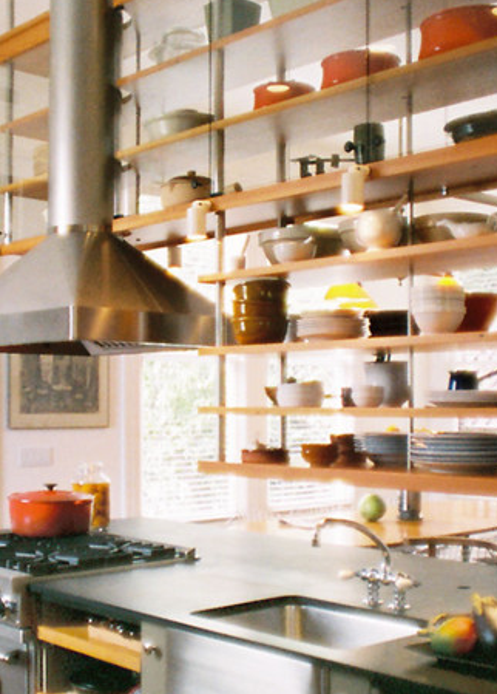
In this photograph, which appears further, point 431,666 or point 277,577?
point 277,577

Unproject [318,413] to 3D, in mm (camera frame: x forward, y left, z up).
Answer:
(2898, -213, -205)

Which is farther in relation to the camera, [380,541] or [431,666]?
[380,541]

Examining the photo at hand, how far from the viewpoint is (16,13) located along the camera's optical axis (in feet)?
15.0

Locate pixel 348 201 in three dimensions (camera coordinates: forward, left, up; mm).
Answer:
(2554, -263, 381)

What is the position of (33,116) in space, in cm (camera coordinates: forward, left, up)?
(384, 86, 91)

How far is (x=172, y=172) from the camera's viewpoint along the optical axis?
361cm

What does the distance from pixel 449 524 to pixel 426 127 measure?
3090mm

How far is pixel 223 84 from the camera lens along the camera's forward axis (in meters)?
3.21

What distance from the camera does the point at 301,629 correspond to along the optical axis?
2.58 metres

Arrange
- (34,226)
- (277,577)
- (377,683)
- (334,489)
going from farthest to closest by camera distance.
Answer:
(334,489) → (34,226) → (277,577) → (377,683)

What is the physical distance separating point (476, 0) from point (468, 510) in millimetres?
3805

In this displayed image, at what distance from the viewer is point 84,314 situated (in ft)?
9.05

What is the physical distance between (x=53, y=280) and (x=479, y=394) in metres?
1.34

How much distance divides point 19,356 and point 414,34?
10.2ft

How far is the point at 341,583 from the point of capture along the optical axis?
2.73 meters

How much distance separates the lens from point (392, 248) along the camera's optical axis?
264 cm

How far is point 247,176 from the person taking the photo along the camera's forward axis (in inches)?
257

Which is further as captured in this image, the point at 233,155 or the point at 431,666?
the point at 233,155

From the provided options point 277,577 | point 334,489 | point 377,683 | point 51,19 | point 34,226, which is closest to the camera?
point 377,683

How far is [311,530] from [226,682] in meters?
4.30

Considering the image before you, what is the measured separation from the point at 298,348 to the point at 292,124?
2.48ft

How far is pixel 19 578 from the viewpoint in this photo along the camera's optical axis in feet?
8.98
